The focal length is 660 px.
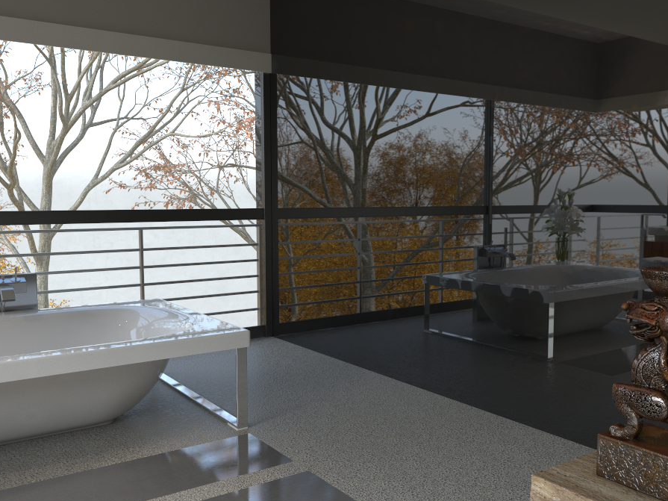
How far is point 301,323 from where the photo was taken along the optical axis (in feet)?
17.0

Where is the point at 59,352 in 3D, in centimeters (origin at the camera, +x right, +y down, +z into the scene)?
(-119, 44, 289)

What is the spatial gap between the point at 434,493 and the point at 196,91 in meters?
5.64

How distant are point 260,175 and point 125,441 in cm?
686

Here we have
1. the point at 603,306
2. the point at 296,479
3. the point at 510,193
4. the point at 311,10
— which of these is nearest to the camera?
the point at 296,479

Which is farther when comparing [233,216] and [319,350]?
[233,216]

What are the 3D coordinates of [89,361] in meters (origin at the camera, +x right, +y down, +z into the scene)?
(-1.07, 0.48, 2.91)

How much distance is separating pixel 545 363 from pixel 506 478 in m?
0.73

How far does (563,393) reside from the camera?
3187 mm

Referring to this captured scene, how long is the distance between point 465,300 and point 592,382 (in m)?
0.87

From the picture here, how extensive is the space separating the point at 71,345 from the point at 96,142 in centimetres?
306

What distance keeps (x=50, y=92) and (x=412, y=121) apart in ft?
12.7

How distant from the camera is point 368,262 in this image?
4.44m

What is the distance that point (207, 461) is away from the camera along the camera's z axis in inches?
116

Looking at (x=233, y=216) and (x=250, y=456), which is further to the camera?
(x=233, y=216)

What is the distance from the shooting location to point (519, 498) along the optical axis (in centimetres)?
256

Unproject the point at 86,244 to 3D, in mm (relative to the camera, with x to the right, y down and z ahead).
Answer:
(-2310, -55, 6226)

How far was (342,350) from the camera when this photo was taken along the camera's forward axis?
474 centimetres

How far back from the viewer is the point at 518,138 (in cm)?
334

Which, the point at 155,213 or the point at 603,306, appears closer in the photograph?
the point at 603,306

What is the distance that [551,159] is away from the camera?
10.4 feet

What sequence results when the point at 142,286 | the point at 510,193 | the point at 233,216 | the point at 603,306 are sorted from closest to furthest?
the point at 603,306
the point at 510,193
the point at 233,216
the point at 142,286

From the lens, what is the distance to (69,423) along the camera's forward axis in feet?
10.7
